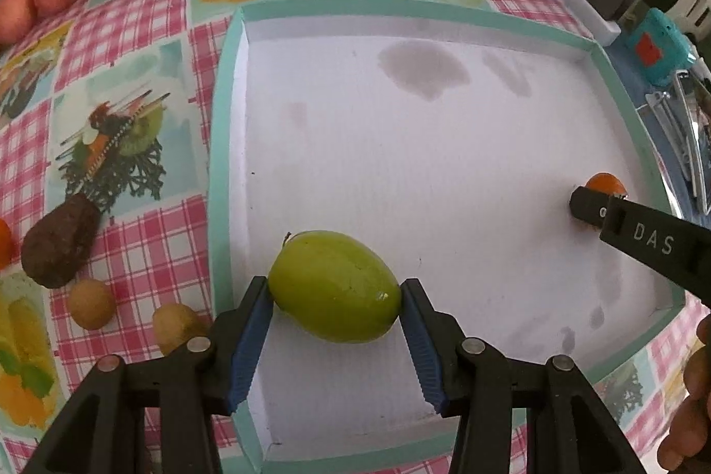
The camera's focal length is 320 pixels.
Q: distance between the green fruit near (334, 286) and the checked table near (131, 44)? Roughly is fine. That's roughly 22 centimetres.
To pick up the green fruit, how wide is it across? Roughly is fine. Roughly 5 centimetres.
What's the range from the camera to the white tray? Roughly is fine. Close to 17 centimetres.
Tell which is farther away: the green fruit or the checked table. The checked table is the more distant one.
